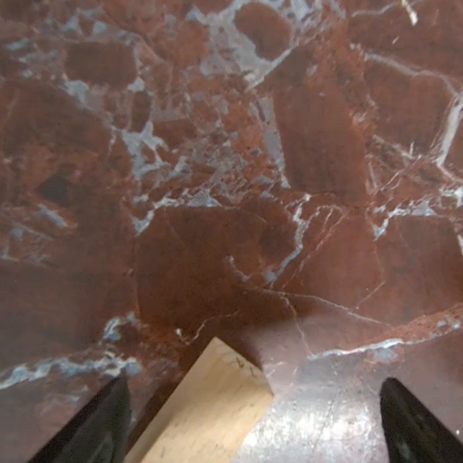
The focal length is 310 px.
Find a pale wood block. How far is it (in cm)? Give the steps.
Position in the image: (189, 442)
Endpoints: (160, 410), (228, 461)
Span in the image = sqrt((228 - 160)^2 + (461 - 410)^2) = 85 px
True span: about 2.8 cm
Distance = focal length * true span / span in the image = 310 * 2.8 / 85 = 10.2 cm
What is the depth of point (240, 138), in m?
0.11
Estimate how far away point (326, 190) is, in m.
0.12
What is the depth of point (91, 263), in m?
0.10
